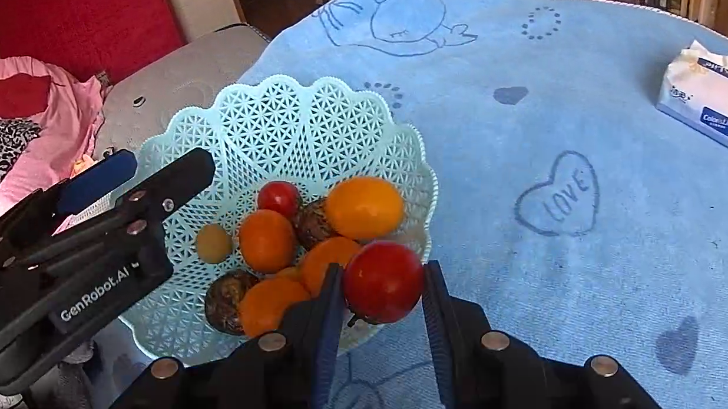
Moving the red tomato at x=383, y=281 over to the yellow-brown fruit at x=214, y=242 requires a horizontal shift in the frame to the left.
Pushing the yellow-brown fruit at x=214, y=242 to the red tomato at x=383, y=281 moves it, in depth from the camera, closer
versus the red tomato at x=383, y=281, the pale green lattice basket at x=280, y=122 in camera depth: farther
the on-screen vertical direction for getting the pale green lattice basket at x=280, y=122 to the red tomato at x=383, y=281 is down
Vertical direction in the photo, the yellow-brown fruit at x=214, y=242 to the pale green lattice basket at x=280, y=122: up.
